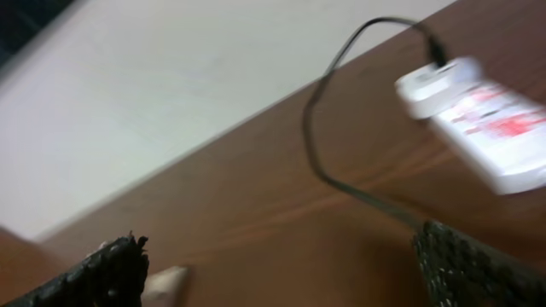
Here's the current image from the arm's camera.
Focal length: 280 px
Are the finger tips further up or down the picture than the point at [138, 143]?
Down.

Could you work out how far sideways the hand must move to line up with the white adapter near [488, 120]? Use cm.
Right by 19.5 cm.

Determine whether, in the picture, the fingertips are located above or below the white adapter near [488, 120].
Below.

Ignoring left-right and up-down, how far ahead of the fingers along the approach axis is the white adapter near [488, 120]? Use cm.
16.6 cm.

